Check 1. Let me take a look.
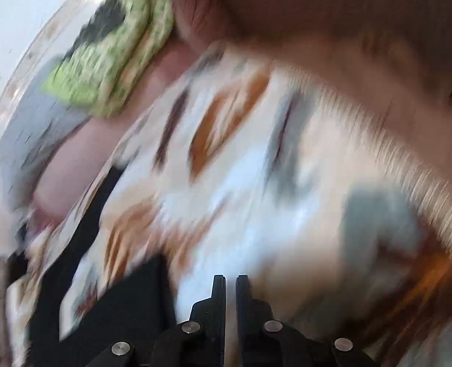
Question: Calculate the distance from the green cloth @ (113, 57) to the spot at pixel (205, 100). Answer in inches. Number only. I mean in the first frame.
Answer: 12.2

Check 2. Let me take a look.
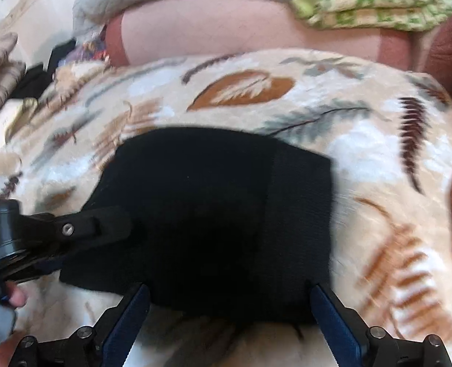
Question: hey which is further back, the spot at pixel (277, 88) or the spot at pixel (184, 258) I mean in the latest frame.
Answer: spot at pixel (277, 88)

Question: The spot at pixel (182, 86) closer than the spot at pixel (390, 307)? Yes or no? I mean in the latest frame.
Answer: No.

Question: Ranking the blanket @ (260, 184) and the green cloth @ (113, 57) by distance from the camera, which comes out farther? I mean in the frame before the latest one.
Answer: green cloth

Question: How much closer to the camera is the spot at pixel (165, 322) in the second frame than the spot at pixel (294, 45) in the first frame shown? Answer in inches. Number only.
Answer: 6.0

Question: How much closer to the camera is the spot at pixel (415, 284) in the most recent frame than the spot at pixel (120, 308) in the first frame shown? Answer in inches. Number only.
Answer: 2.0

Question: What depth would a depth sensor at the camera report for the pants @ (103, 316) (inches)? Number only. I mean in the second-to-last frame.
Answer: 7.2

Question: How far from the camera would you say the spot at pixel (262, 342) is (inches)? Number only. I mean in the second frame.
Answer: 4.9

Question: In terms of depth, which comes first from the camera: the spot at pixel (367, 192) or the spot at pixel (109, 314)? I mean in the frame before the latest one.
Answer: spot at pixel (367, 192)

